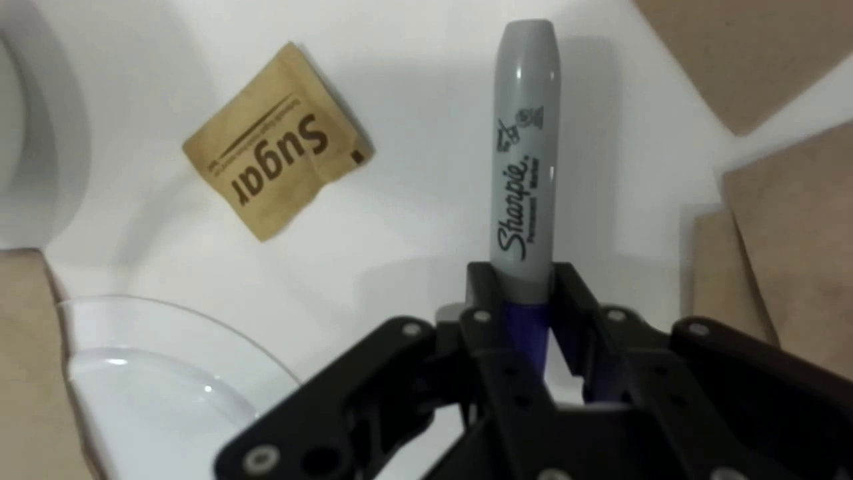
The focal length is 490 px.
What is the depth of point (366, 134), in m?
0.183
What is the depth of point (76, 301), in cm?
22.1
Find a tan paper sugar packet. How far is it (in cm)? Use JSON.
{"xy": [280, 144], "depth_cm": 18.2}
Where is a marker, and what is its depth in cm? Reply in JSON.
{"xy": [528, 54], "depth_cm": 14.5}
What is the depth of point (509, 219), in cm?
15.7
